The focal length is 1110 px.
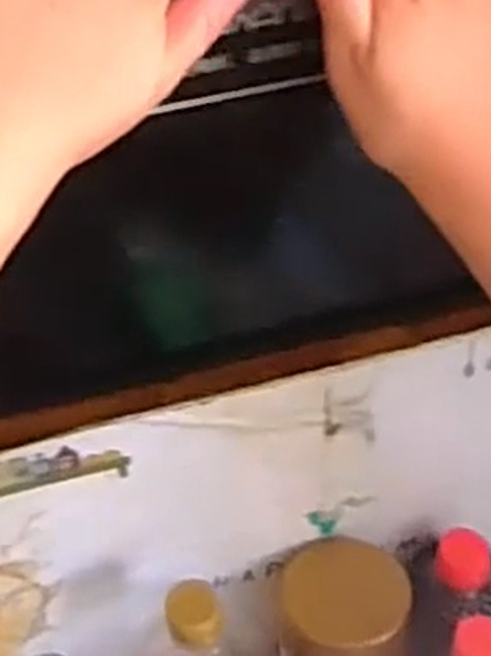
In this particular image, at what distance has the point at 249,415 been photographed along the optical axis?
0.662 m

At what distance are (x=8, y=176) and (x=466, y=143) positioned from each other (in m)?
0.150

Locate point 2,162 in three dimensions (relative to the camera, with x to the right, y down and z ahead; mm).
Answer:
(-73, -50, 330)

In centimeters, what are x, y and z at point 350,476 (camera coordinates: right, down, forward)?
(7.0, 9.9, 75.5)

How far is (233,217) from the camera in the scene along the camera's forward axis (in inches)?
36.55

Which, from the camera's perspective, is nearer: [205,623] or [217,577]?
[205,623]

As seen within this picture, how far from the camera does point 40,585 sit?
72.3 cm

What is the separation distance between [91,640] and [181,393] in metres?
0.315

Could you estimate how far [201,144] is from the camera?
35.91 inches

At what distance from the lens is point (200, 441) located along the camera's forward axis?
0.671 m

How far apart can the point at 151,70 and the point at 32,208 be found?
6.1 centimetres

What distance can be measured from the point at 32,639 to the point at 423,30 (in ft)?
1.793

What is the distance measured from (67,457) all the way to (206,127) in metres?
0.367

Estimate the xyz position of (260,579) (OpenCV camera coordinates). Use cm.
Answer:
(1.0, 17.7, 79.3)

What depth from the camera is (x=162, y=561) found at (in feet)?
2.453

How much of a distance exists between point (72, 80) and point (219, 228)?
0.588 metres

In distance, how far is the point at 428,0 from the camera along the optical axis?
36.4cm

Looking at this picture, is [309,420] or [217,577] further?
[217,577]

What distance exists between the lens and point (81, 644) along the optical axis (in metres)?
0.786

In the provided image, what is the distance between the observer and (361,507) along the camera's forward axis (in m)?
0.787
